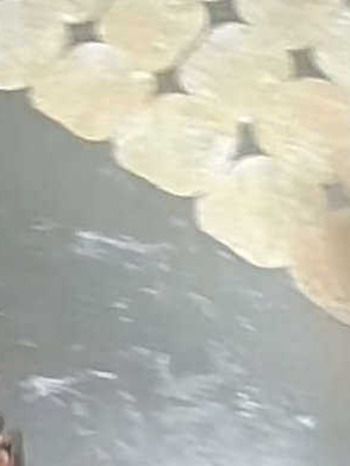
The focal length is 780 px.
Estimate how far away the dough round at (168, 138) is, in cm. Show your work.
Endpoints: (134, 115), (227, 166)
Actual size ≈ 8.1 cm
Apparent size = √((227 - 134)² + (166 - 115)²) = 106 px
Depth = focal length · actual size / apparent size = 780 · 8.1 / 106 = 59.6 cm
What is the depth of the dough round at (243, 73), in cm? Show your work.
Endpoints: (254, 29), (193, 96)
Actual size ≈ 7.2 cm
Apparent size = √((254 - 193)² + (96 - 29)²) = 91 px
Depth = focal length · actual size / apparent size = 780 · 7.2 / 91 = 61.7 cm
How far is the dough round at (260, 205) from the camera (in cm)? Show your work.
Endpoints: (195, 203), (290, 264)
Actual size ≈ 8.3 cm
Apparent size = √((290 - 195)² + (264 - 203)²) = 113 px
Depth = focal length · actual size / apparent size = 780 · 8.3 / 113 = 57.3 cm
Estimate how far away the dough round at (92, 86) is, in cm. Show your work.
Endpoints: (126, 56), (58, 125)
Actual size ≈ 7.6 cm
Apparent size = √((126 - 58)² + (125 - 56)²) = 97 px
Depth = focal length · actual size / apparent size = 780 · 7.6 / 97 = 61.1 cm
